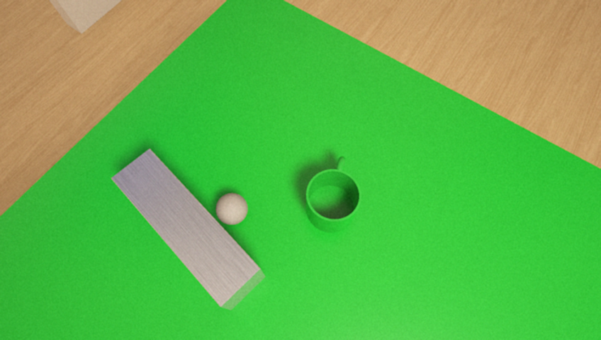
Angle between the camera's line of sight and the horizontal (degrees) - 67 degrees
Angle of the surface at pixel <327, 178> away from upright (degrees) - 0 degrees
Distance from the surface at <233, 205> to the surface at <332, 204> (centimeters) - 14 centimeters
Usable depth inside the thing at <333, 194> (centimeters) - 5 centimeters
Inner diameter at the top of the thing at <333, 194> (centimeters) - 7 centimeters
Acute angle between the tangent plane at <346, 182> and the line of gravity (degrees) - 0 degrees
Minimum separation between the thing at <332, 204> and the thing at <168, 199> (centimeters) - 9 centimeters
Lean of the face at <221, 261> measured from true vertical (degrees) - 90 degrees
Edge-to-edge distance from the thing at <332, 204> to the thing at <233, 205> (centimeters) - 8 centimeters
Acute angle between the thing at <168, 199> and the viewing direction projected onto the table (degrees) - 45 degrees
